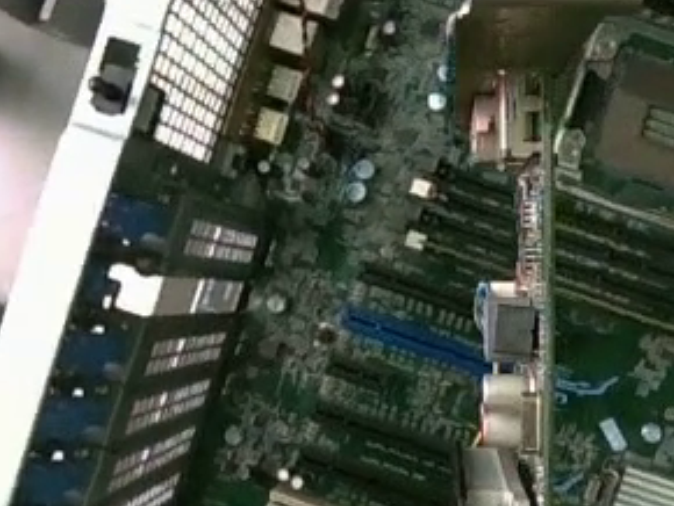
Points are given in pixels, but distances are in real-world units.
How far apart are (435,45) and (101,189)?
0.185 m

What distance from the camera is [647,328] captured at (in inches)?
14.30

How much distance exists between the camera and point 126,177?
0.278m

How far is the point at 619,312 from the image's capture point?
0.362 metres

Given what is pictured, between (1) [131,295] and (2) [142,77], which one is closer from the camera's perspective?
(2) [142,77]

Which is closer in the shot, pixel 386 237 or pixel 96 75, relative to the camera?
pixel 96 75

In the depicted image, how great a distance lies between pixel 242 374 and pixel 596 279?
0.153 m

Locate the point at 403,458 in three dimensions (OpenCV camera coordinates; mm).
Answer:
(28, 86, 378)

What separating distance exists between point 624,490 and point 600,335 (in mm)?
65

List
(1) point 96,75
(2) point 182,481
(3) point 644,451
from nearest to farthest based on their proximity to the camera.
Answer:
1. (1) point 96,75
2. (3) point 644,451
3. (2) point 182,481

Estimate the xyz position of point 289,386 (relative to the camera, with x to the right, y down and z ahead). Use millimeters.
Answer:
(-19, 56, 388)

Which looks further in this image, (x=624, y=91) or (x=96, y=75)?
(x=624, y=91)

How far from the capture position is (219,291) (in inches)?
13.94

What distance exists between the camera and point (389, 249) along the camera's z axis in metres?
0.382

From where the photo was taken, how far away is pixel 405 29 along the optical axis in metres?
0.386

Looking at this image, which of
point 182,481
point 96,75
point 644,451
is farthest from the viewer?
point 182,481

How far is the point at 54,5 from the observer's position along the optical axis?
0.388 m

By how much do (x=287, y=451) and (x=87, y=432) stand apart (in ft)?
0.386

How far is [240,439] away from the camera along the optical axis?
39.0cm

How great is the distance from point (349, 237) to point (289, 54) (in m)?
0.077

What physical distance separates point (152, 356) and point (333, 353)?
0.326ft

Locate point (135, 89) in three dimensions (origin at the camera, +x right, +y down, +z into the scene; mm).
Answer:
(-51, -42, 248)

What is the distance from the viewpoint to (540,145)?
14.5cm
